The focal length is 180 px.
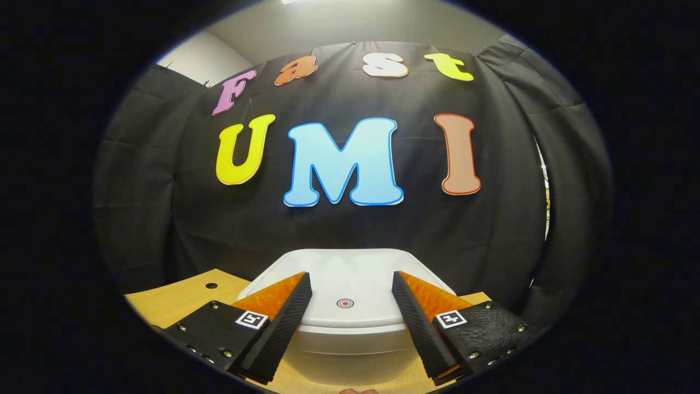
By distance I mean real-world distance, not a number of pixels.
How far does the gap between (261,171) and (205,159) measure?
0.38 m

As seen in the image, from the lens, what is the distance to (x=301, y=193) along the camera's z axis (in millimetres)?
492

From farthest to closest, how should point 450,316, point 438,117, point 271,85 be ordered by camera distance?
point 271,85
point 438,117
point 450,316

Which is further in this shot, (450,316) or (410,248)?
(410,248)

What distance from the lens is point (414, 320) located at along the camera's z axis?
76mm

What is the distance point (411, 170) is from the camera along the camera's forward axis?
47.0 cm

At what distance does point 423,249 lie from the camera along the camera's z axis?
0.49 m

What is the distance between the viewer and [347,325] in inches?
3.87

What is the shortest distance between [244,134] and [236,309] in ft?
2.34

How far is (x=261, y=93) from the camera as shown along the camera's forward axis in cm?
55.5

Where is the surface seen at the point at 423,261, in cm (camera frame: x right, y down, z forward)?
(22.1, 21.4, 49.3)

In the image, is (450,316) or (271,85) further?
(271,85)

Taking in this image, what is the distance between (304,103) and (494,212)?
0.80m

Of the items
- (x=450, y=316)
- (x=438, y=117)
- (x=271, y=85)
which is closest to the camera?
(x=450, y=316)

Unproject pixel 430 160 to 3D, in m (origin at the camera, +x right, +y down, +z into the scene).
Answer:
(0.227, -0.138, 0.467)

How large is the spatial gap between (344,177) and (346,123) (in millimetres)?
197

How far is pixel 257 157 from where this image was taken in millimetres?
525

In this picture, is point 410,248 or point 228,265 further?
point 228,265

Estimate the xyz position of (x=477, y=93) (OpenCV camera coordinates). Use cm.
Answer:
(49.9, -49.3, 43.1)

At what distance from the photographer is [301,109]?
0.52 metres

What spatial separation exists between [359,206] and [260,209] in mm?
334

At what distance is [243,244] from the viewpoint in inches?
21.64

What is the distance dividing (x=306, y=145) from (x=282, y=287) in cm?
47.2
